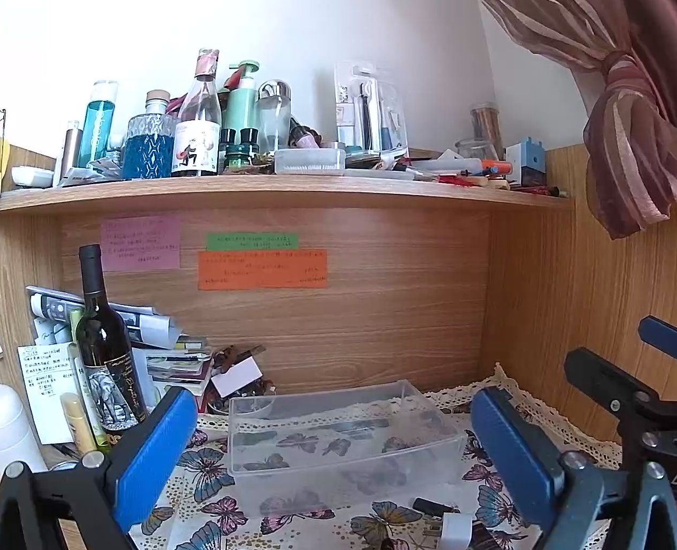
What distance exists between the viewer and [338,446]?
0.418 metres

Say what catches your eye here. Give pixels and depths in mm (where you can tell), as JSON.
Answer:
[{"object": "white charger cube", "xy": [456, 533], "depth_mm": 216}, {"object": "dark wine bottle", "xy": [105, 346], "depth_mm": 297}, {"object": "clear plastic bin", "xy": [340, 443]}]

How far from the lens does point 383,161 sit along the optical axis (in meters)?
0.310

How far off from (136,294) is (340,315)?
0.351m

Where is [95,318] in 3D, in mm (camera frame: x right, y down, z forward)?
(-277, 45, 299)

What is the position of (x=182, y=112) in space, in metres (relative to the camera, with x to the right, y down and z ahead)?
(-0.174, -0.187, 0.311)

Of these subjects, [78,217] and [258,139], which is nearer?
[258,139]

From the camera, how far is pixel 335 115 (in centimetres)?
52.5

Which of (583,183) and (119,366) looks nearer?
(119,366)

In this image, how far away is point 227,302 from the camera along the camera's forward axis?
51.2cm

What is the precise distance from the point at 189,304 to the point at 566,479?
535 millimetres

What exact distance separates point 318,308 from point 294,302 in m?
0.042

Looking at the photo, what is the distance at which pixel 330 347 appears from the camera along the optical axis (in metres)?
0.559

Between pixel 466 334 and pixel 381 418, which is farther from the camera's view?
pixel 466 334

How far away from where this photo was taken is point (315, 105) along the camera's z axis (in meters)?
0.515

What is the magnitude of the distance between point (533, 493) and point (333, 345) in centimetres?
51.1

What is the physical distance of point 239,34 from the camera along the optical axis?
1.509ft

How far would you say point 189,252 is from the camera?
1.596ft
